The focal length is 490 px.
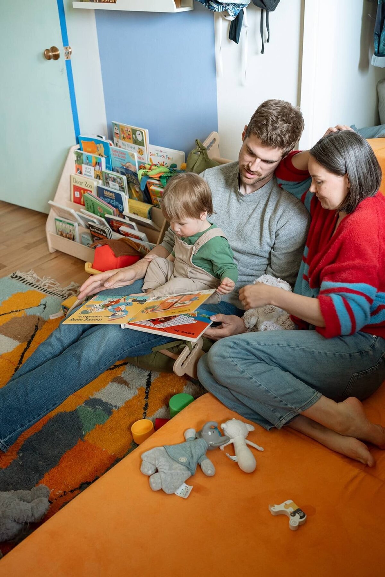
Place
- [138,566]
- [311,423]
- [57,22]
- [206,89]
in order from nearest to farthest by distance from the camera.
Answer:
[138,566], [311,423], [206,89], [57,22]

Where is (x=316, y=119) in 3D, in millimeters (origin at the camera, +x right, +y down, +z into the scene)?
(485, -664, 1916)

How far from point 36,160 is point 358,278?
2495mm

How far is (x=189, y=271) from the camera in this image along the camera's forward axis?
5.67 ft

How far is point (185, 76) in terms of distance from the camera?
7.28 ft

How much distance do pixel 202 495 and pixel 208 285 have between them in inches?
29.2

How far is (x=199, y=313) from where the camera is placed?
5.21 ft

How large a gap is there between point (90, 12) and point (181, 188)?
1468 millimetres

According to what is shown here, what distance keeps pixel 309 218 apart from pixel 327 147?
40 cm

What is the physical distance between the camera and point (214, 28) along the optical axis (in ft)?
6.57

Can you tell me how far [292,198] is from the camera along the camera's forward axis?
1608mm

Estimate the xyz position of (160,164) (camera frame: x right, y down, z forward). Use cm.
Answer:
(-16, -64, 250)

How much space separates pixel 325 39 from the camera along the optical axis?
70.1 inches

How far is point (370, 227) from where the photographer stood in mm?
1243

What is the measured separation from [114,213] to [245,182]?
1095 millimetres

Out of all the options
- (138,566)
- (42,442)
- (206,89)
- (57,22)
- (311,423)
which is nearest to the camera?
(138,566)

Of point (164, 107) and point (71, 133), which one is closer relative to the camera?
point (164, 107)

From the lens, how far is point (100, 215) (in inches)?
104

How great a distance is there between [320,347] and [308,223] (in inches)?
18.4

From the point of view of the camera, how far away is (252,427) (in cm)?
136

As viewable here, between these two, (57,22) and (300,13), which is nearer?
(300,13)

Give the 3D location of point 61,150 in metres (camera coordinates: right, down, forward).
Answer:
(-0.79, -0.83, 2.95)
